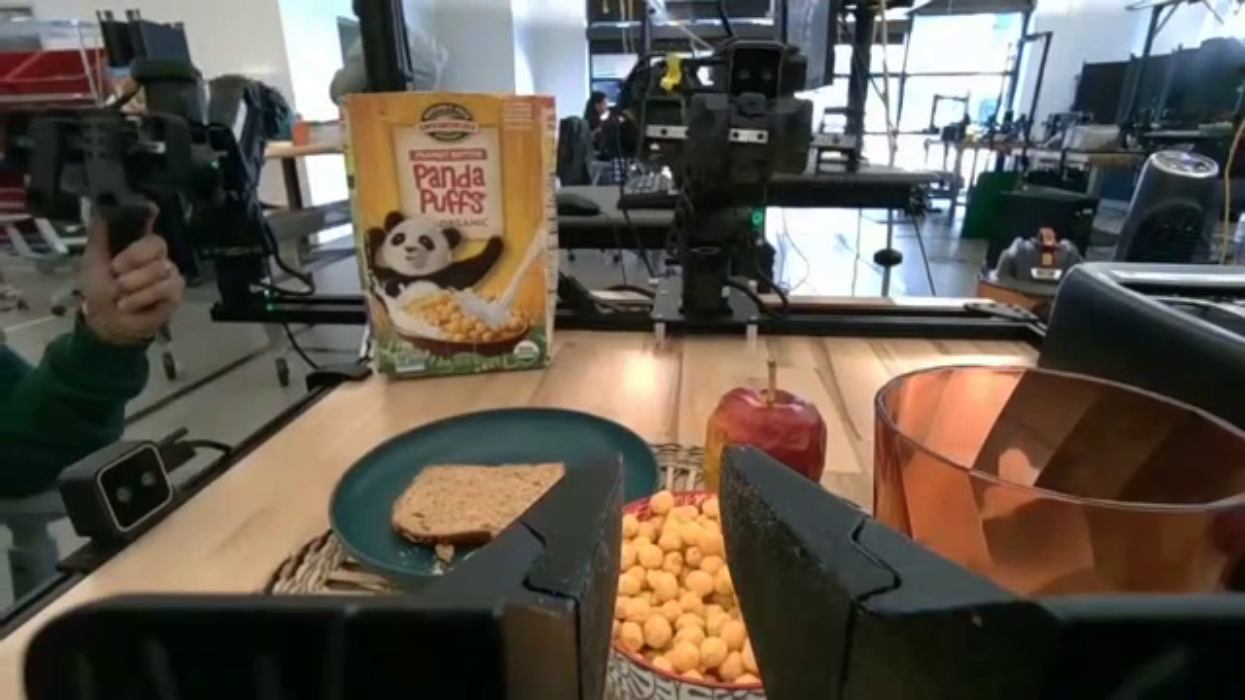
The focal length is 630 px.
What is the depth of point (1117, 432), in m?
0.184
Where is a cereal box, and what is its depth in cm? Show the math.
Pixel: (448, 152)
Endpoints: (449, 94), (452, 373)
Size in the image = √((452 − 449)² + (373 − 94)²) = 279 px
True size ≈ 25.8 cm
Depth = focal length × true size ÷ size in the image = 630 × 25.8 ÷ 279 = 58.3 cm
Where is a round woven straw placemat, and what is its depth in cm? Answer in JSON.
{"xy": [318, 570], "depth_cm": 35.4}
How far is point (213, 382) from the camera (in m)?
2.766
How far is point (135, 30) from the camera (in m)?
3.569
